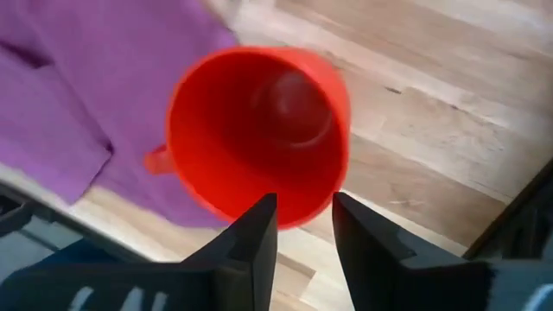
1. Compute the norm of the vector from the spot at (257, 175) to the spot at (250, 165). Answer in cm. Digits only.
0.9
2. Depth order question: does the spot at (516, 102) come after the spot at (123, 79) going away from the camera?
no
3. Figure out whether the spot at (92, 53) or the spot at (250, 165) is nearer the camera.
spot at (250, 165)
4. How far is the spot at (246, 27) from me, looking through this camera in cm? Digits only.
19.4
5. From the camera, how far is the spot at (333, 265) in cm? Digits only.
25.7
